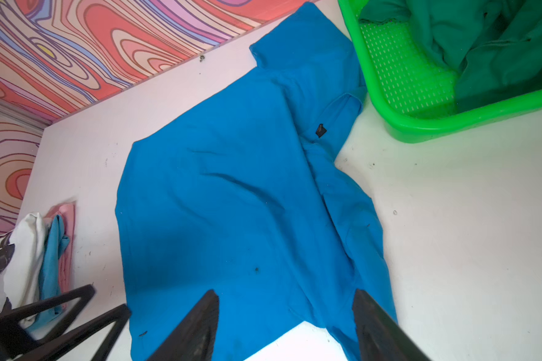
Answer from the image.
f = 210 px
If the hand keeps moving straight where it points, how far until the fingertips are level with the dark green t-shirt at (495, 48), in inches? About 9.7 in
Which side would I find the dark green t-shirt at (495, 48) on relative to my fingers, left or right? Right
